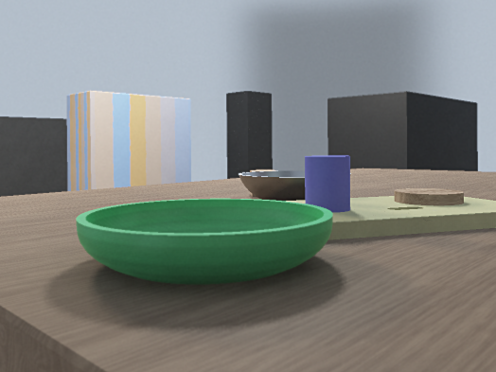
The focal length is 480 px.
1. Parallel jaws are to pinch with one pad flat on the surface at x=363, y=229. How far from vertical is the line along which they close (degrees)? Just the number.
90
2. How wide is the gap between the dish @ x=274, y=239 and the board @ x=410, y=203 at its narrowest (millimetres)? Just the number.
9
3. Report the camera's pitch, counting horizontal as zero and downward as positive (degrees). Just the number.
5
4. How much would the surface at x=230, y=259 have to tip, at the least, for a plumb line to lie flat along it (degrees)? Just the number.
24
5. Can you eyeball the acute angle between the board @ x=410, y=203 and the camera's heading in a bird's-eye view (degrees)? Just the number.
72
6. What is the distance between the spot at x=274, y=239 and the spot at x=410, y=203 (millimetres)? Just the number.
228
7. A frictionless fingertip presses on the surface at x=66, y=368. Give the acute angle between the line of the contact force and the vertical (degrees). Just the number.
90
